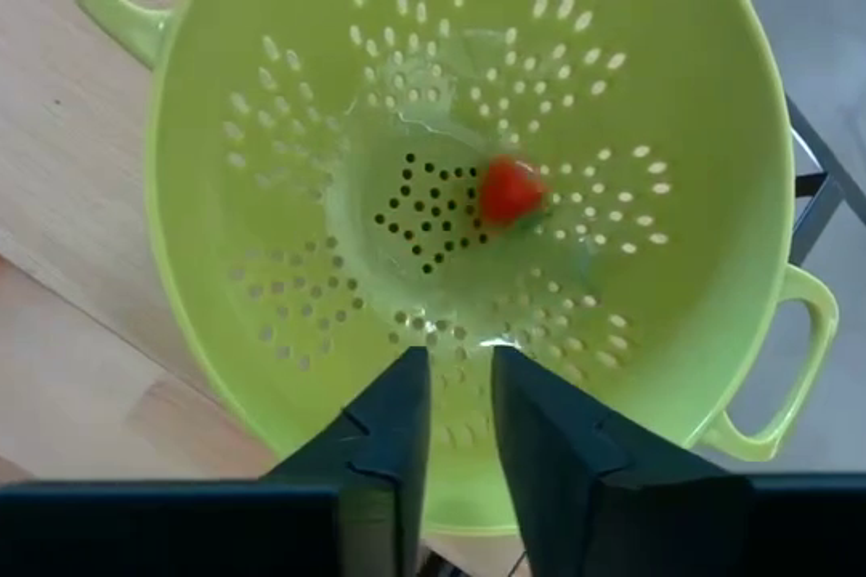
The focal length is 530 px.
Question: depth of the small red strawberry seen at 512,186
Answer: Around 6.7 inches

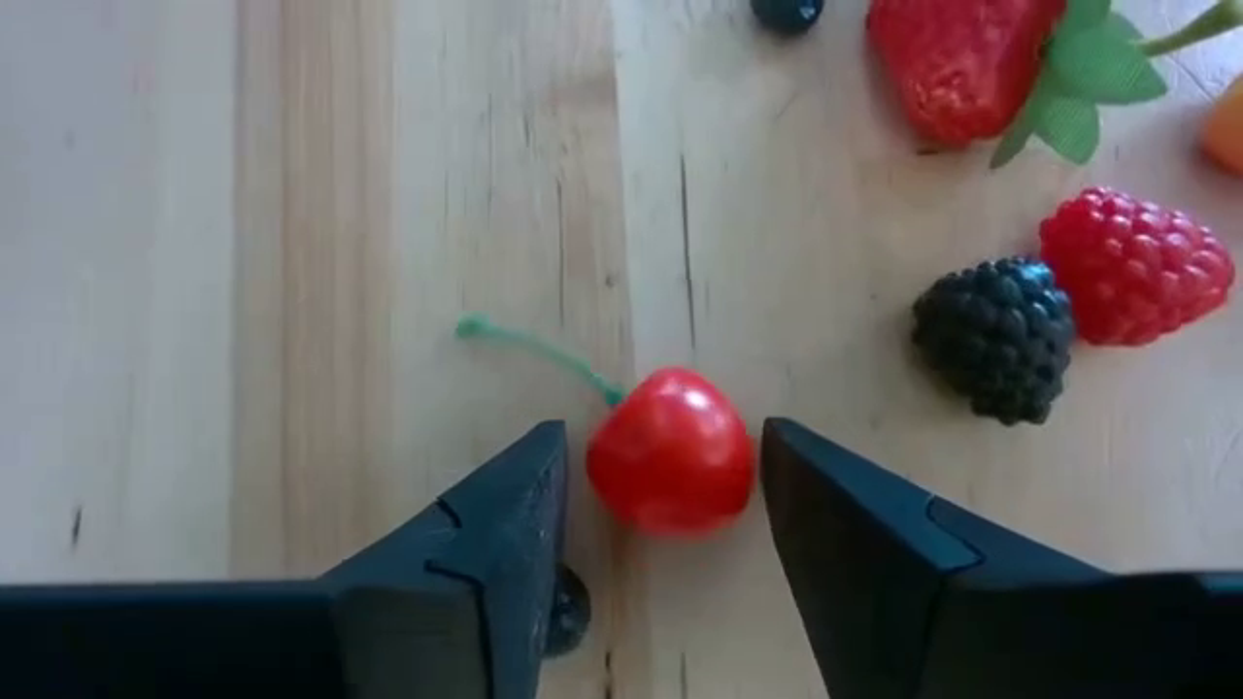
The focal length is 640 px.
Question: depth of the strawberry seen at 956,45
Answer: Around 4.0 inches

